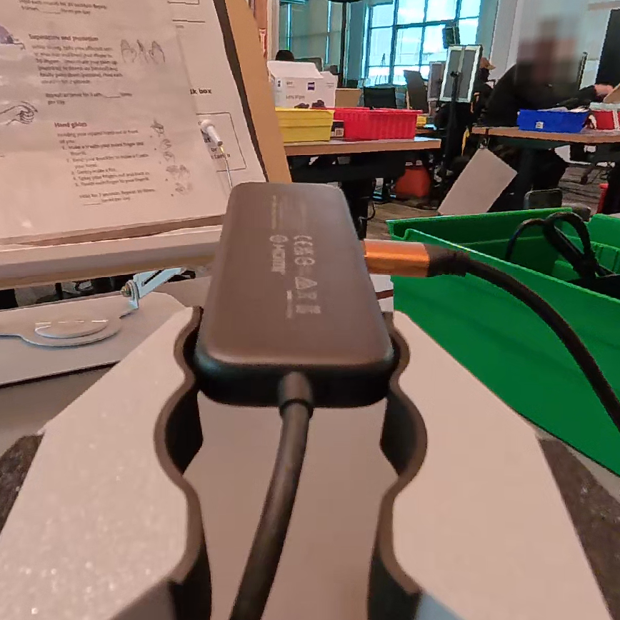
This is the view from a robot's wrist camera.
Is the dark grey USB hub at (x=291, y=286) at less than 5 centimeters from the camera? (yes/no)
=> no
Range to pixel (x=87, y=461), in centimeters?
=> 8.5
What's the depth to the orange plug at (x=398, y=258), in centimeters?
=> 16.4
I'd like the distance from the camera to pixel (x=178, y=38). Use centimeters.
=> 46.7
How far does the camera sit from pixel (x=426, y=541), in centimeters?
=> 7.4
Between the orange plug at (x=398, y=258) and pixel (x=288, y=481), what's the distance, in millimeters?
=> 87
